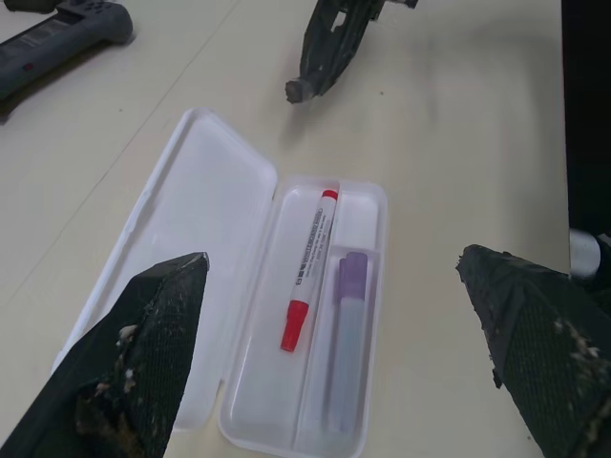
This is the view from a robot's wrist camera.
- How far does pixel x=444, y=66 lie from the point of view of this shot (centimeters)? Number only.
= 41.1
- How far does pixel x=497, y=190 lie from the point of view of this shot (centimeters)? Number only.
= 31.9
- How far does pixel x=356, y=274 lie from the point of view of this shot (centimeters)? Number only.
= 27.2
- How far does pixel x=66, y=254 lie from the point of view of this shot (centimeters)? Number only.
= 31.8
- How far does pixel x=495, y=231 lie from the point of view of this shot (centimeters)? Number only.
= 29.7
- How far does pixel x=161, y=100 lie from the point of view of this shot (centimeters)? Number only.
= 42.2
